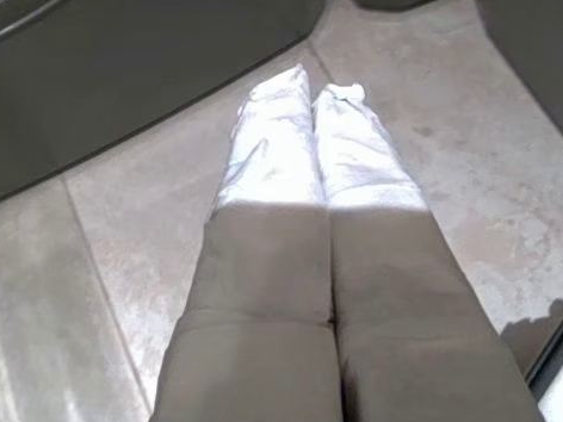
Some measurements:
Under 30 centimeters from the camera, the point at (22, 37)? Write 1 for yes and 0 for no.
0
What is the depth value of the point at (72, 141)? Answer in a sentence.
The point at (72, 141) sits 81.6 centimeters from the camera.
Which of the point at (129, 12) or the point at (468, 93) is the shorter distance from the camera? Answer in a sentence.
Of the point at (129, 12) and the point at (468, 93), the one in front from the camera's view is the point at (129, 12).
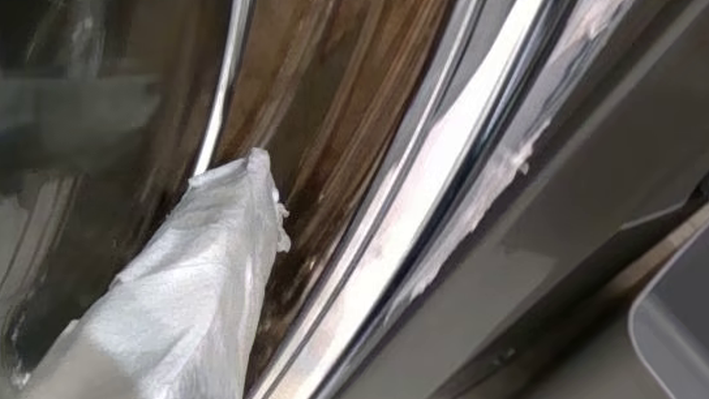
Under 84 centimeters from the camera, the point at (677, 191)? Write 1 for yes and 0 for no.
1
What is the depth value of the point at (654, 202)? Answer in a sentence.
The point at (654, 202) sits 35.4 centimeters from the camera.
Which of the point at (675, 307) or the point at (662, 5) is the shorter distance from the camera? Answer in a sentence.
Of the point at (675, 307) and the point at (662, 5), the one in front from the camera's view is the point at (662, 5).
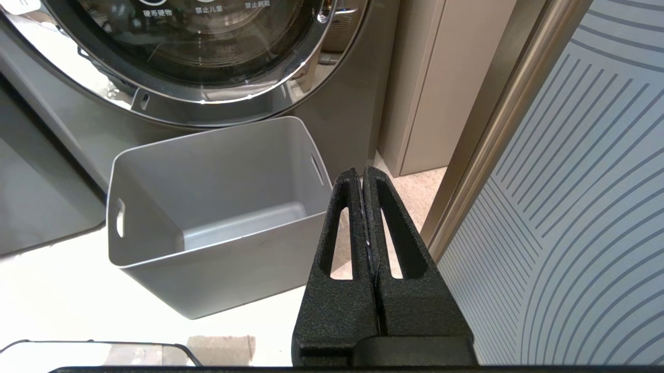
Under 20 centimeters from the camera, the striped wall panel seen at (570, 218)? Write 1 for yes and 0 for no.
0
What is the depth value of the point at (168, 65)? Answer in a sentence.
The point at (168, 65) sits 54.7 centimeters from the camera.
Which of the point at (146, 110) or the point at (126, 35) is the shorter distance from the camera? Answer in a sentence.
Of the point at (146, 110) and the point at (126, 35), the one in front from the camera's view is the point at (126, 35).
